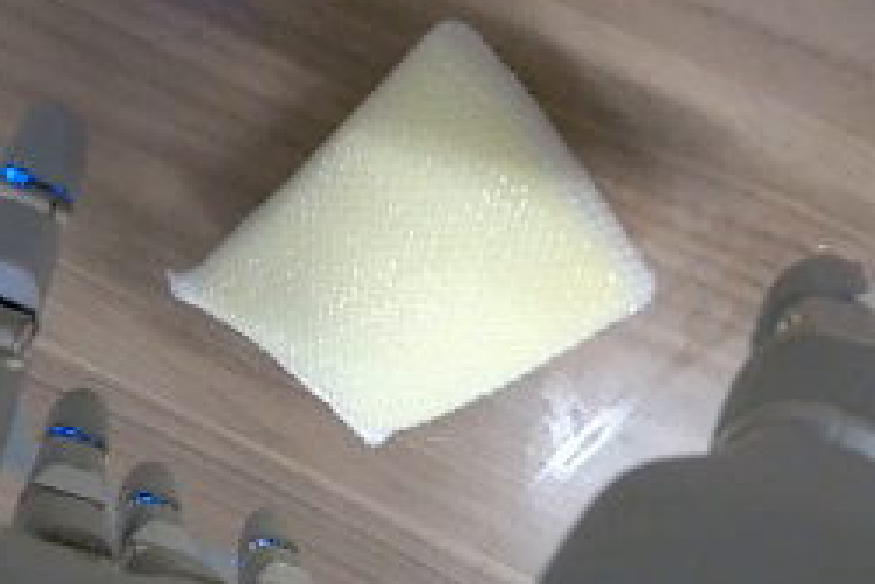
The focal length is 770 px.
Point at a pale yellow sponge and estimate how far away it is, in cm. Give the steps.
Location: (425, 281)
Endpoints: (315, 155), (524, 372)
Span in the image = sqrt((524 - 315)^2 + (372 - 155)^2) = 301 px
Actual span: about 7.1 cm
Distance = focal length * actual span / span in the image = 770 * 7.1 / 301 = 18.2 cm
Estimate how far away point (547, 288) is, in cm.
17.9
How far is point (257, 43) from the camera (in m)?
0.179
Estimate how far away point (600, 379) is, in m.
0.208
